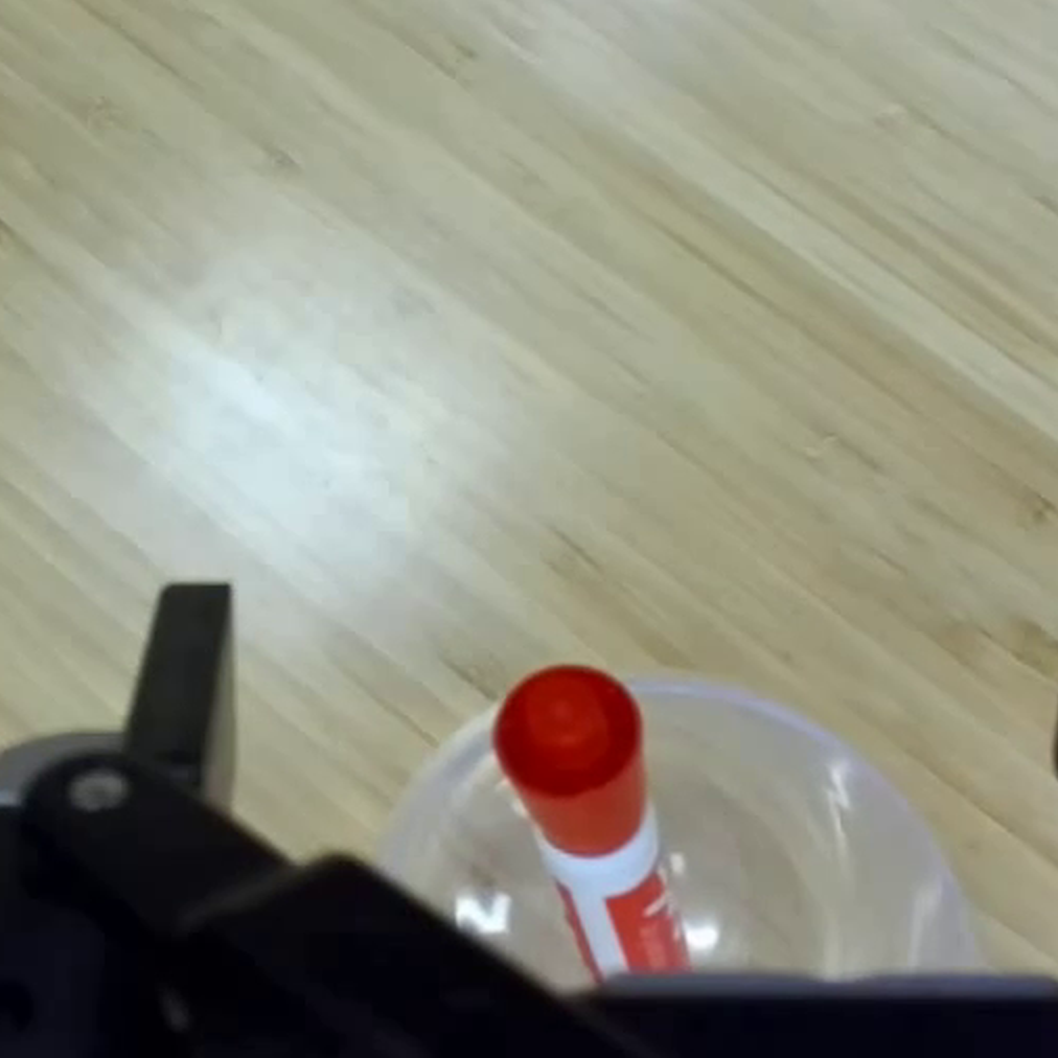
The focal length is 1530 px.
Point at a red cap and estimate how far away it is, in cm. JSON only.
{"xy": [571, 716], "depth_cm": 18.7}
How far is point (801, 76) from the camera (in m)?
0.352
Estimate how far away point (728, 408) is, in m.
0.340
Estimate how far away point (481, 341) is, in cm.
34.9
